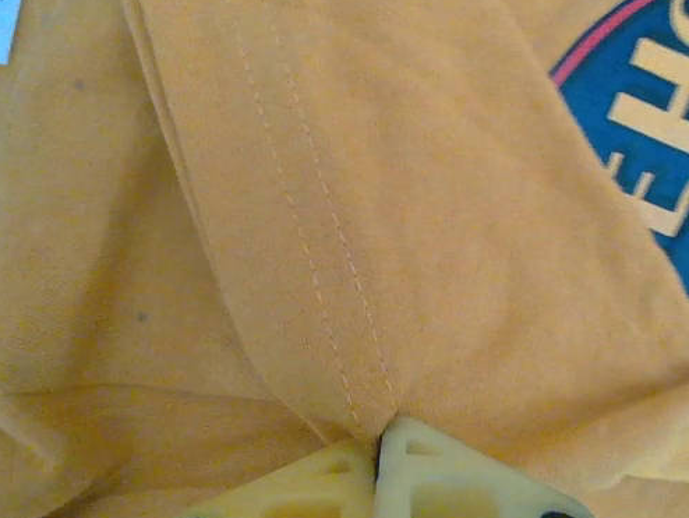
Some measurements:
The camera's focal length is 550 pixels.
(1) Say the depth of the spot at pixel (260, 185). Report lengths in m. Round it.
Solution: 0.10 meters.
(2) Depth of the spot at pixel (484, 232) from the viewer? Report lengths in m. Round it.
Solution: 0.11 meters.
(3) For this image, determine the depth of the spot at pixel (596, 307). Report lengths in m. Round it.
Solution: 0.11 meters.
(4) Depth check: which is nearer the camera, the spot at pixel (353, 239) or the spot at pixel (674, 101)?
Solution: The spot at pixel (353, 239).
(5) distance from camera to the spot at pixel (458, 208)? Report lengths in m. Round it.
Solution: 0.10 meters.
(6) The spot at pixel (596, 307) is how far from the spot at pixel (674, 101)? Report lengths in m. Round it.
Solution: 0.05 meters.
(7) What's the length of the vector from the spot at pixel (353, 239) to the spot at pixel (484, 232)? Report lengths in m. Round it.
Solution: 0.03 meters.
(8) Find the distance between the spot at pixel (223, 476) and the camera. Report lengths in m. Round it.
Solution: 0.11 meters.
